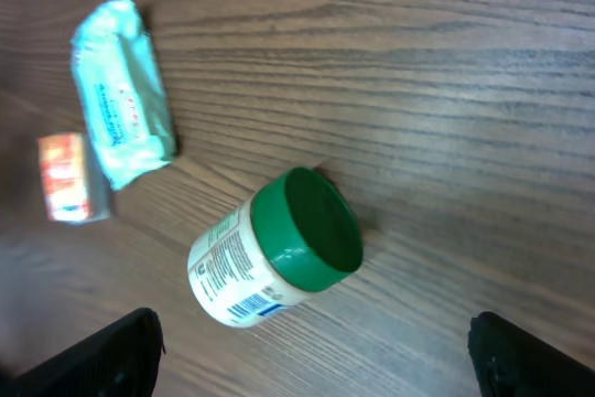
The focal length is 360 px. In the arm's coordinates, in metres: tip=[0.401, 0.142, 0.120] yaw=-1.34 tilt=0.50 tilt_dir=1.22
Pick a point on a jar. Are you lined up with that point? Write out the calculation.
Jar: pixel (281, 249)
Where the gripper would land: (410, 226)
Offset right in the image ≈ -0.047 m
Offset up in the image ≈ -0.001 m
Image right, in the arm's axes = (cos(yaw), sin(yaw)) = (cos(-1.34), sin(-1.34)) = (0.229, -0.973)
Image up, in the arm's axes = (-sin(yaw), cos(yaw)) = (0.973, 0.229)
Move = offset right × image right + offset up × image up = -0.047 × (0.229, -0.973) + (-0.001) × (0.973, 0.229) = (-0.012, 0.046) m
New position = tip + move = (0.401, 0.142) + (-0.012, 0.046) = (0.389, 0.188) m
Length of the move = √((-0.012)² + 0.046²) = 0.048 m
Lined up (within 0.02 m)? 0.048 ≥ 0.02, so no
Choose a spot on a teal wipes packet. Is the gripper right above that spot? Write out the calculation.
Teal wipes packet: pixel (115, 67)
Where the gripper would land: (410, 226)
Offset right in the image ≈ -0.210 m
Offset up in the image ≈ 0.100 m
Image right, in the arm's axes = (cos(yaw), sin(yaw)) = (cos(-1.34), sin(-1.34)) = (0.229, -0.973)
Image up, in the arm's axes = (-sin(yaw), cos(yaw)) = (0.973, 0.229)
Move = offset right × image right + offset up × image up = -0.210 × (0.229, -0.973) + 0.100 × (0.973, 0.229) = (0.049, 0.227) m
New position = tip + move = (0.401, 0.142) + (0.049, 0.227) = (0.450, 0.369) m
Length of the move = √(0.049² + 0.227²) = 0.232 m
Lined up (within 0.02 m)? 0.232 ≥ 0.02, so no
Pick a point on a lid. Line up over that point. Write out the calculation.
Lid: pixel (303, 218)
Where the gripper would land: (410, 226)
Offset right in the image ≈ -0.040 m
Offset up in the image ≈ 0.012 m
Image right, in the arm's axes = (cos(yaw), sin(yaw)) = (cos(-1.34), sin(-1.34)) = (0.229, -0.973)
Image up, in the arm's axes = (-sin(yaw), cos(yaw)) = (0.973, 0.229)
Move = offset right × image right + offset up × image up = -0.040 × (0.229, -0.973) + 0.012 × (0.973, 0.229) = (0.003, 0.042) m
New position = tip + move = (0.401, 0.142) + (0.003, 0.042) = (0.404, 0.184) m
Length of the move = √(0.003² + 0.042²) = 0.042 m
Lined up before moving (within 0.02 m)? 0.042 ≥ 0.02, so no
